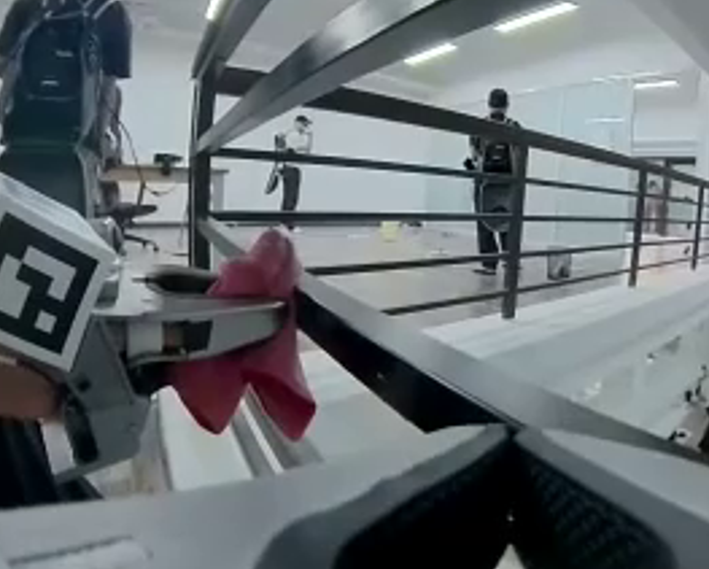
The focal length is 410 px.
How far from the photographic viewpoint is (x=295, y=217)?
1273mm

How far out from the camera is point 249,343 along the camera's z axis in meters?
0.282

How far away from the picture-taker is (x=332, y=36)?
0.266 metres

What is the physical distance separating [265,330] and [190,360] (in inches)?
1.99

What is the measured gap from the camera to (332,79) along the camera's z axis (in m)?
0.315

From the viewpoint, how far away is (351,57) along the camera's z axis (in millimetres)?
257

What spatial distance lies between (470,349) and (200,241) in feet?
3.097

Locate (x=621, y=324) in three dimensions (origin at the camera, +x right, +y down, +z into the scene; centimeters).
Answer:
(132.2, 24.4, 177.3)

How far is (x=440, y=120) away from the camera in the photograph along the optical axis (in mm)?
1364

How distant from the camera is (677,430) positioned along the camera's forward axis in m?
3.152

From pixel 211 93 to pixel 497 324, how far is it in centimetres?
136.9

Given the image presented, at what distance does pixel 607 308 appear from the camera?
5.946ft

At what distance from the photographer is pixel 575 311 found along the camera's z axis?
1.818 metres

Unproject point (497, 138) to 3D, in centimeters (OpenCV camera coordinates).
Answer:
(54.0, -57.9, 147.9)

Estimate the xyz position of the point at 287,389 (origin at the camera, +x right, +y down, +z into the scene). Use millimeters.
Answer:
(-48, 73, 299)
